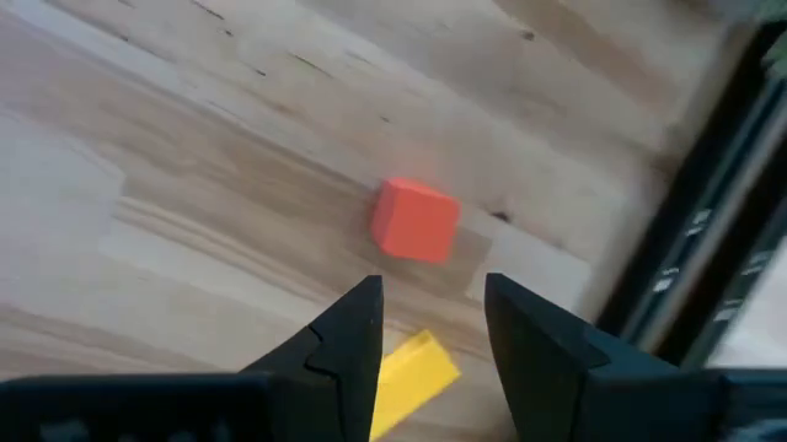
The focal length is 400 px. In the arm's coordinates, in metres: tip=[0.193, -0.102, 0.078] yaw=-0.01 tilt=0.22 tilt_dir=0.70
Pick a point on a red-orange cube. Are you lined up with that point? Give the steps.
Red-orange cube: at (417, 221)
Spot straight below the gripper: (401, 233)
Gap right in the image ≈ 0.007 m
Gap up in the image ≈ 0.005 m
Image right, in the arm's axes = (cos(yaw), sin(yaw)) = (cos(-0.01), sin(-0.01)) = (1.000, -0.010)
Image up, in the arm's axes = (-sin(yaw), cos(yaw)) = (0.010, 1.000)
Move = gap right × image right + gap up × image up = 0.007 × (1.000, -0.010) + 0.005 × (0.010, 1.000) = (0.007, 0.005) m
Target = tip + move = (0.193, -0.102) + (0.007, 0.005) = (0.200, -0.097) m
Length of the move = √(0.007² + 0.005²) = 0.009 m
Lined up (within 0.02 m)? 0.009 < 0.02, so yes
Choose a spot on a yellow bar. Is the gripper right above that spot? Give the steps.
Yellow bar: at (406, 370)
Spot straight below the gripper: (401, 233)
Gap right in the image ≈ 0.006 m
Gap up in the image ≈ -0.077 m
Image right, in the arm's axes = (cos(yaw), sin(yaw)) = (cos(-0.01), sin(-0.01)) = (1.000, -0.010)
Image up, in the arm's axes = (-sin(yaw), cos(yaw)) = (0.010, 1.000)
Move = gap right × image right + gap up × image up = 0.006 × (1.000, -0.010) + (-0.077) × (0.010, 1.000) = (0.005, -0.077) m
Target = tip + move = (0.193, -0.102) + (0.005, -0.077) = (0.198, -0.179) m
Length of the move = √(0.005² + (-0.077)²) = 0.077 m
Lined up (within 0.02 m)? 0.077 ≥ 0.02, so no
